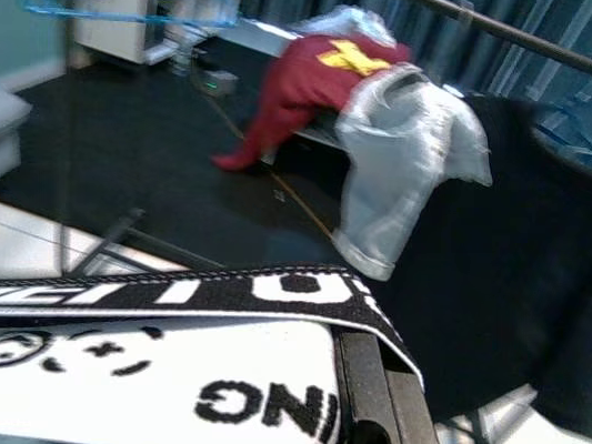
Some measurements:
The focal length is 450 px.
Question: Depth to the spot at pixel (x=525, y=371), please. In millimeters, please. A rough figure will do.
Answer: About 639 mm

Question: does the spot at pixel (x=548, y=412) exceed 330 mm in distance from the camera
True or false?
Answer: True

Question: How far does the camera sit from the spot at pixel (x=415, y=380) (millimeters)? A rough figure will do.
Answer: About 79 mm

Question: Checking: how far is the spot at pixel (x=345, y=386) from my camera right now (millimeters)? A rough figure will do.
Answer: About 77 mm

